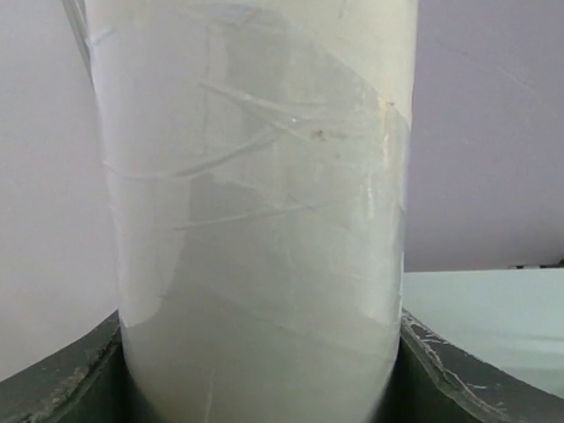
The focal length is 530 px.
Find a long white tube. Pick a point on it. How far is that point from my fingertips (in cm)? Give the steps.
Where the fingertips would meet: at (270, 306), depth ≈ 14.9 cm
Long white tube: at (255, 42), depth ≈ 7.3 cm
Ahead = object depth − fingertip depth = 7.3 − 14.9 = -7.6 cm
Right of the fingertips ≈ -0.1 cm
Down from the fingertips ≈ -4.6 cm
Straight-line distance = √(ahead² + right² + down²) = √((-7.6)² + (-0.1)² + (-4.6)²) = 8.9 cm
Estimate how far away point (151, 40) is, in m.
0.076
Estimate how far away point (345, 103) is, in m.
0.078
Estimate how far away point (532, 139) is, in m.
0.703
